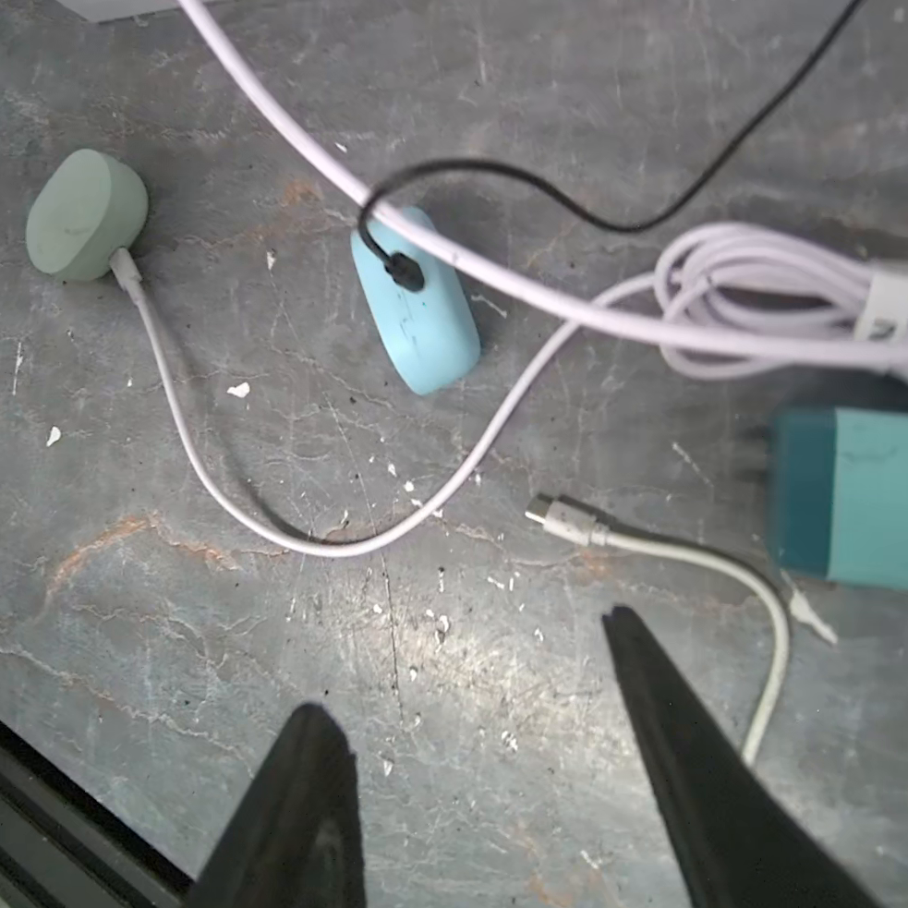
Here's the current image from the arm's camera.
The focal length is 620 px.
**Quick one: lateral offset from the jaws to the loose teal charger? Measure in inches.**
4.3 right

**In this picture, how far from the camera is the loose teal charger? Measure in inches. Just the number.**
6.5

